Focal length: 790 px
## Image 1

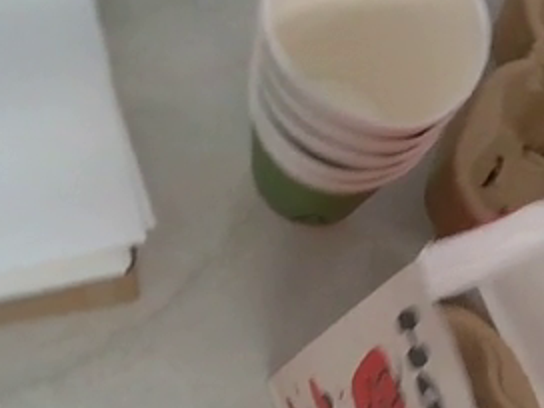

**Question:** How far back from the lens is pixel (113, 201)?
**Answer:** 36.9 cm

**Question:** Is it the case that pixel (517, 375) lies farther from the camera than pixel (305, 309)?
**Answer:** no

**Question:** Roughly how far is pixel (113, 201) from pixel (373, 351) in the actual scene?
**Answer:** 18.4 cm

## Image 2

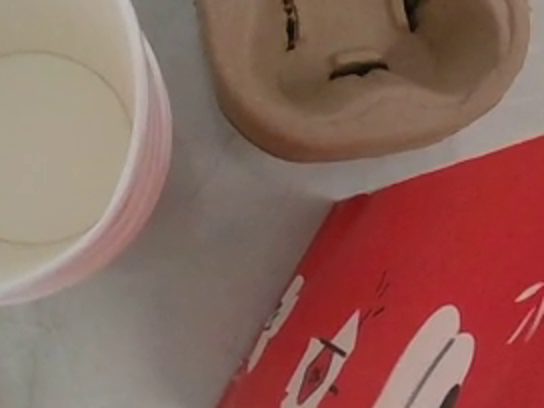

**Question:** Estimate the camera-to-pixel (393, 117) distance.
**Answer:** 24.4 cm

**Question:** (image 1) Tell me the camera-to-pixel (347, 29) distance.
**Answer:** 35.3 cm

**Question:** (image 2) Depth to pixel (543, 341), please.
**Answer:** 8.4 cm

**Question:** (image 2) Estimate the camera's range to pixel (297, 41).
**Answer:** 28.4 cm

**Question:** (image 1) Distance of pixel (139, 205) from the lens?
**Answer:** 37.2 cm

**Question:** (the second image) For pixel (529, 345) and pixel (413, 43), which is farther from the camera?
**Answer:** pixel (413, 43)

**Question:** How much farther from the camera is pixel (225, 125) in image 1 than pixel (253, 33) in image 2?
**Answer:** 21.2 cm

